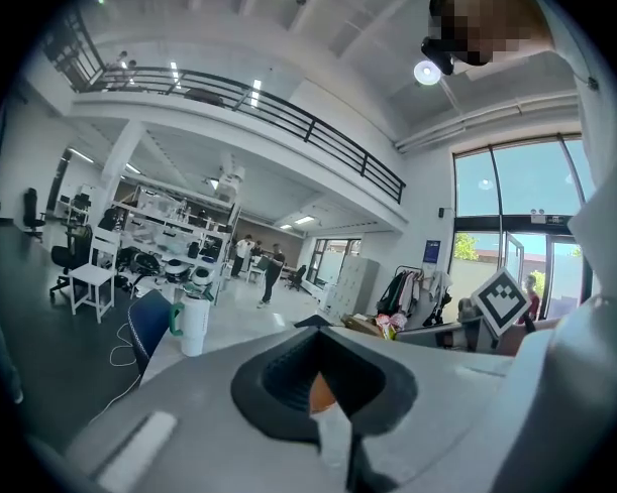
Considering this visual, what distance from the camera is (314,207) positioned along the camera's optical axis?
12.892 ft

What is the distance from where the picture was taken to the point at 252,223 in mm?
5413

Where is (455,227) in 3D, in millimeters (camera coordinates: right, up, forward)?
(2822, 399, 2217)

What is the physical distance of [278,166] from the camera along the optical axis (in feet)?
6.711

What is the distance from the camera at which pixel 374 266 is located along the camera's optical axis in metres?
3.394

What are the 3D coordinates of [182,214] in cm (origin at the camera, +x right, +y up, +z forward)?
(-162.1, 42.6, 164.7)

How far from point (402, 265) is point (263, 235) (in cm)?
456.2

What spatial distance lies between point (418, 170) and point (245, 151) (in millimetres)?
3742

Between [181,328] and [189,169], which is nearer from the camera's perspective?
[181,328]

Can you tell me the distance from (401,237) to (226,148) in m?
3.671

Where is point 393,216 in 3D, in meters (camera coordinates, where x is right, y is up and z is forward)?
(1.762, 0.646, 2.902)

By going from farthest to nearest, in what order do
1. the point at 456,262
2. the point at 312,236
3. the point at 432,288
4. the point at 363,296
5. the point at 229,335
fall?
the point at 312,236
the point at 363,296
the point at 456,262
the point at 432,288
the point at 229,335

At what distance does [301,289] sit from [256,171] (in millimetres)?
4198

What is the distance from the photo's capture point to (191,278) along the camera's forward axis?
1722 mm

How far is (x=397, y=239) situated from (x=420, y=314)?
171.1 cm

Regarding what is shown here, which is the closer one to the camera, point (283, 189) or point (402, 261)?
point (402, 261)

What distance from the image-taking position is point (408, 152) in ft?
10.996

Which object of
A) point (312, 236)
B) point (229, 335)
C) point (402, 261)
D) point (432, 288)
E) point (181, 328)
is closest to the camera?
point (181, 328)

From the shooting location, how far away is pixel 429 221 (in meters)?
2.572

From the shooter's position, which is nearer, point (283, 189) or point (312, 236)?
point (283, 189)

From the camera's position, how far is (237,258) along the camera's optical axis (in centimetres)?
488.4

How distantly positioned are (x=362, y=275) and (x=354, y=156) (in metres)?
2.551

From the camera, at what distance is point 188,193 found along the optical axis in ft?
5.347
